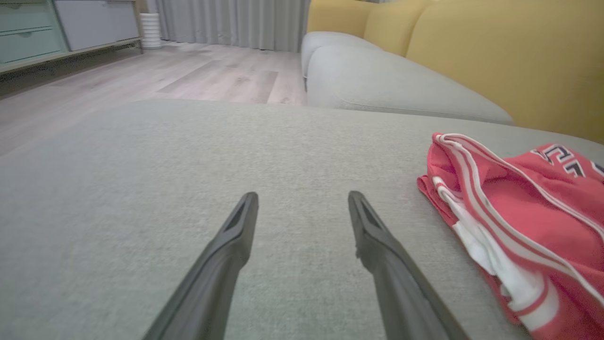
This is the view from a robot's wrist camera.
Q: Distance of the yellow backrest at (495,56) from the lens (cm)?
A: The depth is 79.1 centimetres.
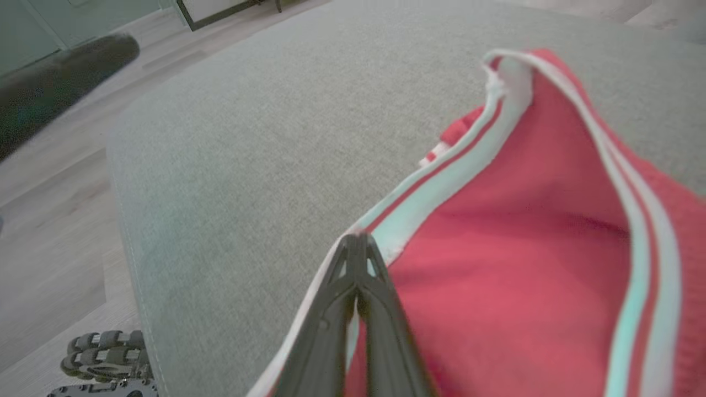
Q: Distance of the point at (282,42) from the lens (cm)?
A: The depth is 36.2 centimetres.
